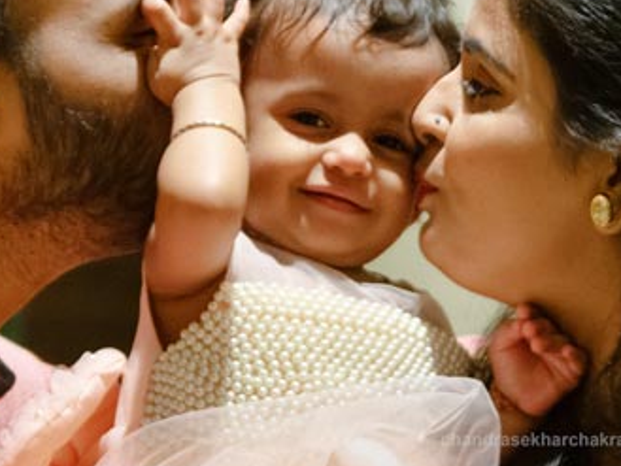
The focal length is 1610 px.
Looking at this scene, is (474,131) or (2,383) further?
(2,383)

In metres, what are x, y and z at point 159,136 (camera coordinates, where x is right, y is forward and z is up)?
(-0.19, 2.00, 0.12)

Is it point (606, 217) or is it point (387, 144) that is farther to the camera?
point (387, 144)

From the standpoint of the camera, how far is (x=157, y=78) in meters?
1.97

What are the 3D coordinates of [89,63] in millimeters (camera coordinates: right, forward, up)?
(-269, 1962, 207)

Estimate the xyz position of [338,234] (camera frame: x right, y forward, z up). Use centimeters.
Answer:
(3, 199, 0)

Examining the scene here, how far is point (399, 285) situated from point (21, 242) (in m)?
0.48

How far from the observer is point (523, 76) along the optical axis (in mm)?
1710

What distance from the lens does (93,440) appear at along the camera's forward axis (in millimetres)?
2000

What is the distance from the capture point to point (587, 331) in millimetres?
1786

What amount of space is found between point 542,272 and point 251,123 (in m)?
0.45

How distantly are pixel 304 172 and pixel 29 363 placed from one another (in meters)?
0.68

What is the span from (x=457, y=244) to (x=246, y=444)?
0.32m

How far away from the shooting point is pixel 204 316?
183 centimetres

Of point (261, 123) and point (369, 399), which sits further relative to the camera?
point (261, 123)

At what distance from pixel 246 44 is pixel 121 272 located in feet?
6.64

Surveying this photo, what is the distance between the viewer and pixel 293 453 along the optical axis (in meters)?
1.65

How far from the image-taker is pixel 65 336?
3997mm

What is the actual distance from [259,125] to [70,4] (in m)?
0.27

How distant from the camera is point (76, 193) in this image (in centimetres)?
198

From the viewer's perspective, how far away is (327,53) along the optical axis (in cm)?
199
